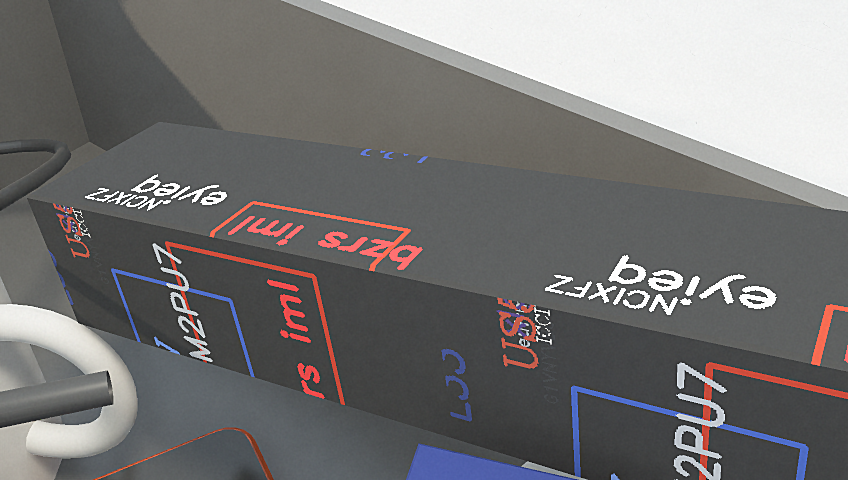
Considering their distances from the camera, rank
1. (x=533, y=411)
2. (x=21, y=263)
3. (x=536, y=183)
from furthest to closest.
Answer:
1. (x=21, y=263)
2. (x=536, y=183)
3. (x=533, y=411)

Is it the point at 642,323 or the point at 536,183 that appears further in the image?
the point at 536,183

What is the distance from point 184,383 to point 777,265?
0.731 feet

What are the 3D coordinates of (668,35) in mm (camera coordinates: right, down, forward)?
(148, -124, 515)

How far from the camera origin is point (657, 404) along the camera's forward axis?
0.466ft

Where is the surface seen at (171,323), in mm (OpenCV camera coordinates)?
(-61, 20, 205)

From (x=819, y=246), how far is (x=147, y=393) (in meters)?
0.234

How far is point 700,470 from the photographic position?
0.145m

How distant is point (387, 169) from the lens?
7.68 inches

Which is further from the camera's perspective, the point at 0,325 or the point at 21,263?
the point at 21,263

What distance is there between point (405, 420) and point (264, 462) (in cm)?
11.2

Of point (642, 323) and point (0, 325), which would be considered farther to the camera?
point (0, 325)

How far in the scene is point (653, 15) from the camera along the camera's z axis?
0.535 meters

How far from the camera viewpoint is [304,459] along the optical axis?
28.3 centimetres

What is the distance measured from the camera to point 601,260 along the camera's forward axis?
0.152 m

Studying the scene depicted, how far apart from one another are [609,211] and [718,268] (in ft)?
0.090

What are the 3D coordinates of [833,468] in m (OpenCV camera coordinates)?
(0.063, 0.035, 0.131)

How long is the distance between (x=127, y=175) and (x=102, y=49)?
177 millimetres

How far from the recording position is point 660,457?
14.8cm

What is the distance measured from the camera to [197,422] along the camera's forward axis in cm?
29.3

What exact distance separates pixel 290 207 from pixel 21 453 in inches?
5.33

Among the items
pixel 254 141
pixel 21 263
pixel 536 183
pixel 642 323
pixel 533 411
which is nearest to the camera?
pixel 642 323

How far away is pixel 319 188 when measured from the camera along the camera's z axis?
19.1cm
